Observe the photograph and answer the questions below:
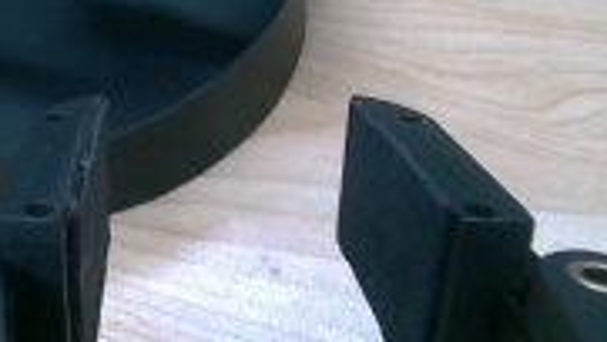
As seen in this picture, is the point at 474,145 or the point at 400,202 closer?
the point at 400,202

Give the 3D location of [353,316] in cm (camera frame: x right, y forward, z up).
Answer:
(1.0, 17.3, -3.3)

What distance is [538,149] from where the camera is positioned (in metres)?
0.199

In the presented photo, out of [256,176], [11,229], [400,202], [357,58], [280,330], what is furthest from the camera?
[357,58]

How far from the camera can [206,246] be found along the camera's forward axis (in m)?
0.184

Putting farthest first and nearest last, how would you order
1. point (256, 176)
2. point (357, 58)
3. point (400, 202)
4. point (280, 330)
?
point (357, 58) > point (256, 176) > point (280, 330) > point (400, 202)

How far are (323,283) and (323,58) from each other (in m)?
0.074

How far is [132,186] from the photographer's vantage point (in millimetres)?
183

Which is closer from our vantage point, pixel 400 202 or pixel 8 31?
pixel 400 202

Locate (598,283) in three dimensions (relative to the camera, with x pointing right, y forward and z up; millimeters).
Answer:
(27, 75, -10)

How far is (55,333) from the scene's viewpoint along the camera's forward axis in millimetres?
73

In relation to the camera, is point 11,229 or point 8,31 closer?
point 11,229

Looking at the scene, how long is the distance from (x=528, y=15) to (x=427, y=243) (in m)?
0.164

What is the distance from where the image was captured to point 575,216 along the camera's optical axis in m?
0.187

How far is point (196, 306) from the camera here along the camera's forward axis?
17.4 centimetres

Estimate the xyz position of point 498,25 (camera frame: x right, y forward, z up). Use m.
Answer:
(0.056, 0.226, 0.043)

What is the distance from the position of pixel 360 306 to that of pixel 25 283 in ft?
0.369

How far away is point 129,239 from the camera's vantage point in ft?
0.609

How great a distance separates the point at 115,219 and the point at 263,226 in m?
0.039

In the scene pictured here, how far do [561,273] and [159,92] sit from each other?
0.157m

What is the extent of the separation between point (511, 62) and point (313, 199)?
0.235 ft

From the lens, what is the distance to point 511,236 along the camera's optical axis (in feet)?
0.255

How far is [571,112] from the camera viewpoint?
0.674 ft
